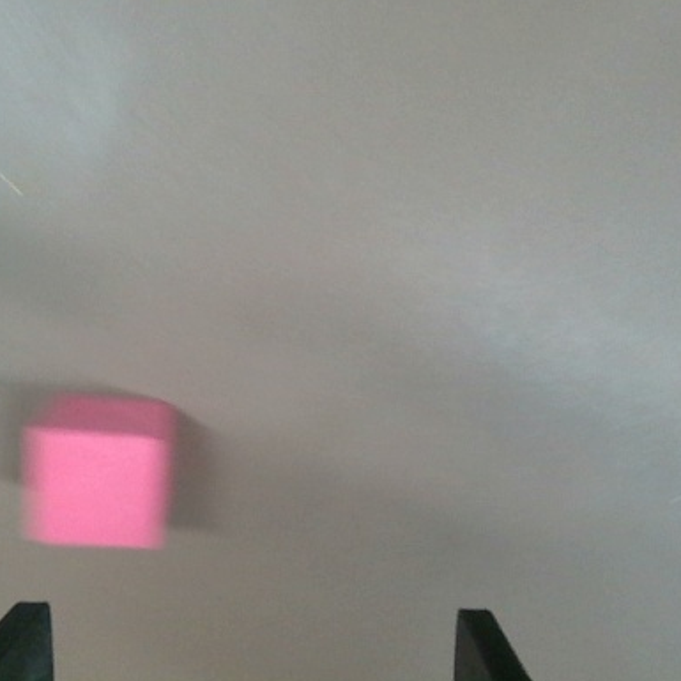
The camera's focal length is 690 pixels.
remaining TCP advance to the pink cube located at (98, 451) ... 16.8 centimetres
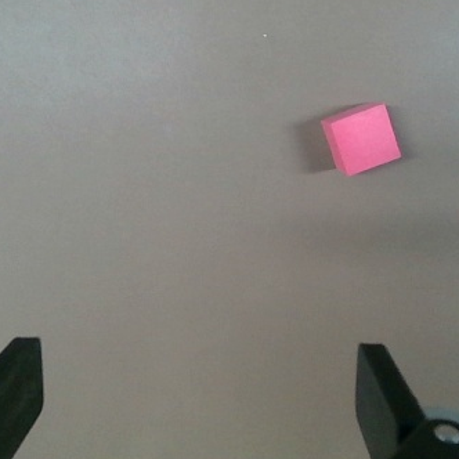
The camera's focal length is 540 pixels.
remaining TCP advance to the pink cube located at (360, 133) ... 39.5 centimetres
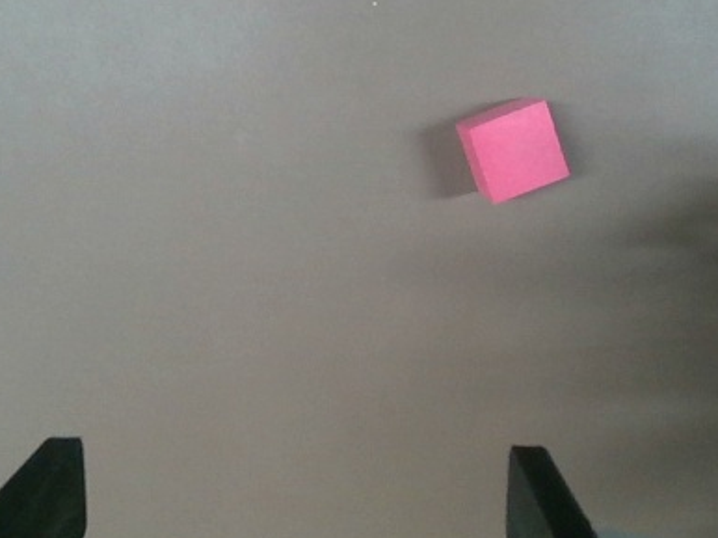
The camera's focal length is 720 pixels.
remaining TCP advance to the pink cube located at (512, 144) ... 36.6 centimetres
